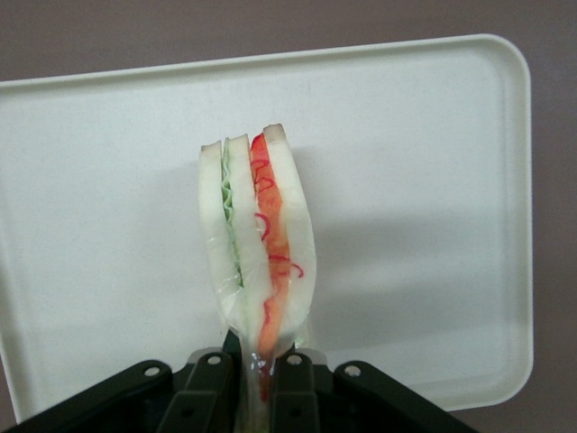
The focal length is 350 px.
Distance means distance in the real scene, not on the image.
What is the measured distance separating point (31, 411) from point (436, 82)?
1.221 ft

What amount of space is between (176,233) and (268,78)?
0.123 meters

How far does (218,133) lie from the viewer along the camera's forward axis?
0.236 m

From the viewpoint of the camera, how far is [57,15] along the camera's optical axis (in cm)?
22.3

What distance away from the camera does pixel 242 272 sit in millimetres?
127

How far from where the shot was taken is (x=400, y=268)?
0.836 ft

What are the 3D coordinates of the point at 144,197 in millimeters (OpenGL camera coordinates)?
(-100, 17, -239)

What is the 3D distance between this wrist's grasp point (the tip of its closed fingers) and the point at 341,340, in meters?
0.114

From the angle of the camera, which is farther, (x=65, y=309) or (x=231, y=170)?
(x=65, y=309)

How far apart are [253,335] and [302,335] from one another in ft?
0.081

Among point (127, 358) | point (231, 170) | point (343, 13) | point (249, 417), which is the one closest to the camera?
point (249, 417)

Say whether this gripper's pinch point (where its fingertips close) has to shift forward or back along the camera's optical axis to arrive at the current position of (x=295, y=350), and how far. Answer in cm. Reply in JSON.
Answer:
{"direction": "back", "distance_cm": 3.3}

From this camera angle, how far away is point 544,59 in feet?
0.787

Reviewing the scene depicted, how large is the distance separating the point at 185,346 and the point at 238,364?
0.146 meters

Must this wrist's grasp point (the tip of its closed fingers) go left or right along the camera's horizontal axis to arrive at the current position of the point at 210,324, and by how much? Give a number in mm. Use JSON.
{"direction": "left", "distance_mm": 46}

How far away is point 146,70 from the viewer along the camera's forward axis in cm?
22.6

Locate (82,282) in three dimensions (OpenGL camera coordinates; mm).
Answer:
(-147, -43, -245)

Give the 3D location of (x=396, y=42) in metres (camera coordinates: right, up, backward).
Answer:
(0.070, 0.118, -0.230)

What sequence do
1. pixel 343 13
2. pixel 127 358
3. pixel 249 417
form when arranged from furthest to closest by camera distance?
1. pixel 127 358
2. pixel 343 13
3. pixel 249 417

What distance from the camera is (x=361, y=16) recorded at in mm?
231

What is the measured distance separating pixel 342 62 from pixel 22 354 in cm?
30.3

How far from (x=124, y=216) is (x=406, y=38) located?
0.226 m

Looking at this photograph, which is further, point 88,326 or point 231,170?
point 88,326

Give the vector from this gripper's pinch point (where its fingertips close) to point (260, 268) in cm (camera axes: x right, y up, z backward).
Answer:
(0.1, 3.5, 3.7)

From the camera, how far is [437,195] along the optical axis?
0.249 metres

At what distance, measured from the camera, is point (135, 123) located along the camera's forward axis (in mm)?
232
